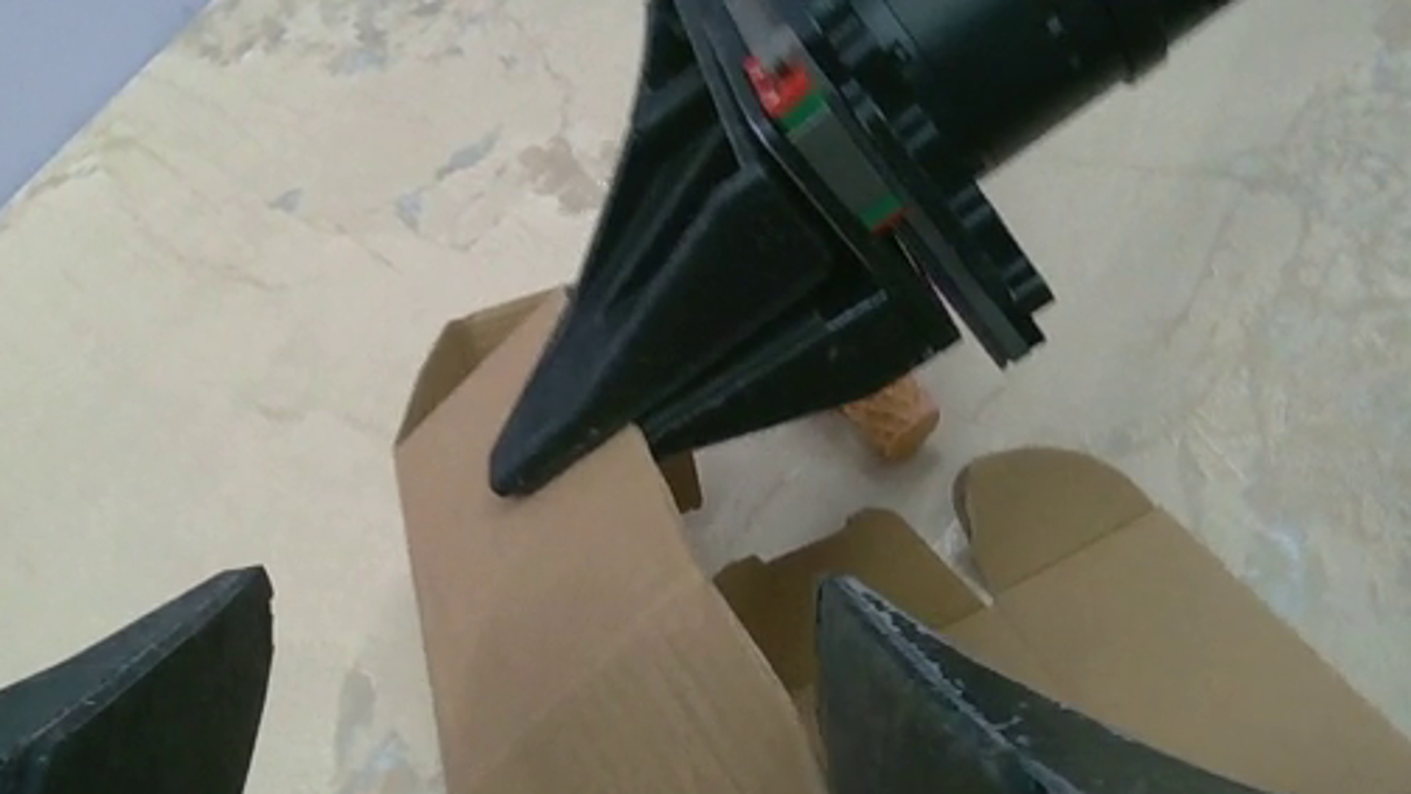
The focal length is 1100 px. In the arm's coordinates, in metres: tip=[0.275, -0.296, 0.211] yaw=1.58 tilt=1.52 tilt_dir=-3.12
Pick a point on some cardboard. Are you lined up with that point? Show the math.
Cardboard: at (626, 733)
Where the gripper would land if it went straight down: (608, 713)
Gap right in the image ≈ 0.003 m
Gap up in the image ≈ -0.004 m
Image right, in the arm's axes = (cos(yaw), sin(yaw)) = (cos(1.58), sin(1.58)) = (-0.009, 1.000)
Image up, in the arm's axes = (-sin(yaw), cos(yaw)) = (-1.000, -0.009)
Move = gap right · image right + gap up · image up = 0.003 · (-0.009, 1.000) + (-0.004) · (-1.000, -0.009) = (0.004, 0.003) m
Goal = tip + move = (0.275, -0.296) + (0.004, 0.003) = (0.279, -0.293) m
Distance to move = √(0.004² + 0.003²) = 0.005 m
Lined up (within 0.02 m)? 0.005 < 0.02, so yes
